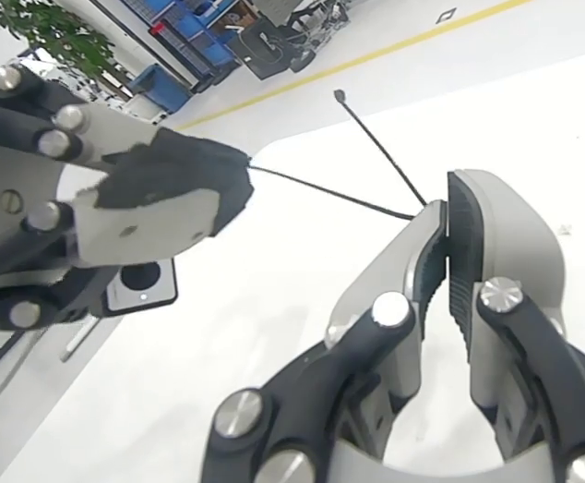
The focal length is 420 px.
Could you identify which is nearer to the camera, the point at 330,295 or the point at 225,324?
the point at 330,295

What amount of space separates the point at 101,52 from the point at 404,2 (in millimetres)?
4057

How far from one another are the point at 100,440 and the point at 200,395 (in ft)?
0.376

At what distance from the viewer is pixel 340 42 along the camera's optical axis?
320.4cm

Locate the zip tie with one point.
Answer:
(382, 147)

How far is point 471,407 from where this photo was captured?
0.195 m

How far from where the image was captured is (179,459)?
0.345 meters

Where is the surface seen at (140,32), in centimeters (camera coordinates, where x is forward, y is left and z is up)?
(537.7, 159.1, 240.7)

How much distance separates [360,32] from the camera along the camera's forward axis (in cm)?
302.3

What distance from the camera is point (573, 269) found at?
18.7 cm

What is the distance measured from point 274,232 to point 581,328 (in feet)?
1.093

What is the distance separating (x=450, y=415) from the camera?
201 mm

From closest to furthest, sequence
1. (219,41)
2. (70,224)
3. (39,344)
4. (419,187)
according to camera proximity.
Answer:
(70,224) → (419,187) → (39,344) → (219,41)

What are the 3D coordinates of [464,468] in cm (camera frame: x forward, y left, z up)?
(18.3, -7.8, -10.4)

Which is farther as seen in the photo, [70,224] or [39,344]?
[39,344]

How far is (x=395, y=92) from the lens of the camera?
202.4cm

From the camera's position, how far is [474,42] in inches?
68.96

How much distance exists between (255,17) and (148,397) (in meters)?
4.627
